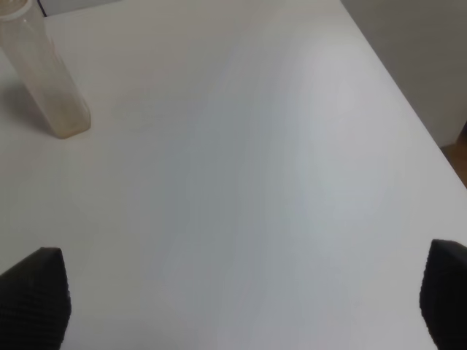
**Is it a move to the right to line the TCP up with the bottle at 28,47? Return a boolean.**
False

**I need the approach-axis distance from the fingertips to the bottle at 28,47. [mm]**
319 mm.

